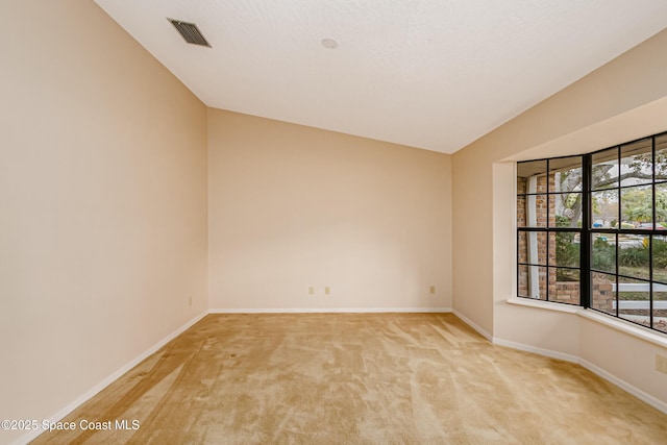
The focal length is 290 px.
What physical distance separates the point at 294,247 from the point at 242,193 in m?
1.16

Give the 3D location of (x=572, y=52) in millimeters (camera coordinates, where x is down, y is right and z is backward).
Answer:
(-1133, 1595, -1962)

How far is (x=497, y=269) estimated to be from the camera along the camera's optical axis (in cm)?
337

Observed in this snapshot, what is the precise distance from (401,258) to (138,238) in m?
3.49

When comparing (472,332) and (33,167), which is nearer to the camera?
(33,167)

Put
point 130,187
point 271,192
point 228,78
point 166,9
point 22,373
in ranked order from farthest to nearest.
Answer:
1. point 271,192
2. point 228,78
3. point 130,187
4. point 166,9
5. point 22,373

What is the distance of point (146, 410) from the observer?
2160 millimetres

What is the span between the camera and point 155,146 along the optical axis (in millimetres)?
3197

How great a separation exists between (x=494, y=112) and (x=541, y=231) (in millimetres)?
1419

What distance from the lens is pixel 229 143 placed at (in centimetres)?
453

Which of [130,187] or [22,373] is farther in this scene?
[130,187]

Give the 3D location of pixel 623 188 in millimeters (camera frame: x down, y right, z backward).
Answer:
(-304, 2563, -2598)

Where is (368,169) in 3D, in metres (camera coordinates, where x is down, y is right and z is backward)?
(-0.83, 0.55, -4.62)

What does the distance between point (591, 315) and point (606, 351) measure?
312 mm

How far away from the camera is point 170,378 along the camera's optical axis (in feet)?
8.52

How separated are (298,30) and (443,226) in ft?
11.5

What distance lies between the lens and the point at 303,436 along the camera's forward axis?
1.90 metres

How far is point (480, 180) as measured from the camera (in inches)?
144

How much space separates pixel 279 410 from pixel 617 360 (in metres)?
2.80

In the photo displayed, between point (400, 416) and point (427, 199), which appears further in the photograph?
point (427, 199)

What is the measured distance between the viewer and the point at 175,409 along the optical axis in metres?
2.17

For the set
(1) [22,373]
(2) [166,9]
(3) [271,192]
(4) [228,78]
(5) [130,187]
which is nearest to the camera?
(1) [22,373]

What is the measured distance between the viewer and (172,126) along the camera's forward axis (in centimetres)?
352
